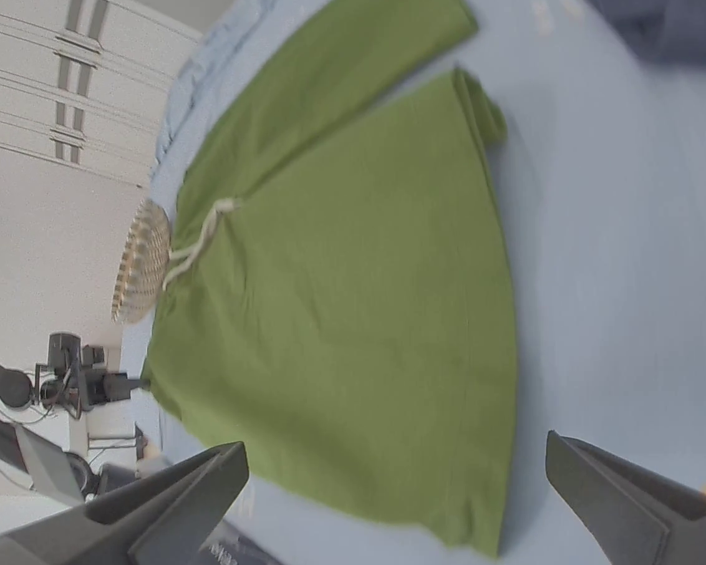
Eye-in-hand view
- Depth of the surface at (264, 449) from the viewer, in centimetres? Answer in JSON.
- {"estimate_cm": 19.3}
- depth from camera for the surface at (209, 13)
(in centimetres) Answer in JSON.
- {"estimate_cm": 114.5}
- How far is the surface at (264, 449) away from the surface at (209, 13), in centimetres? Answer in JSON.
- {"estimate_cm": 172.9}
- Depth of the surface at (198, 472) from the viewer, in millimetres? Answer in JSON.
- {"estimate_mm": 72}
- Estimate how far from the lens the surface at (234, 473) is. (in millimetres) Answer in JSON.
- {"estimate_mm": 85}
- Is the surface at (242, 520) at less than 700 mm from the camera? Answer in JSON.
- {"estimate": true}
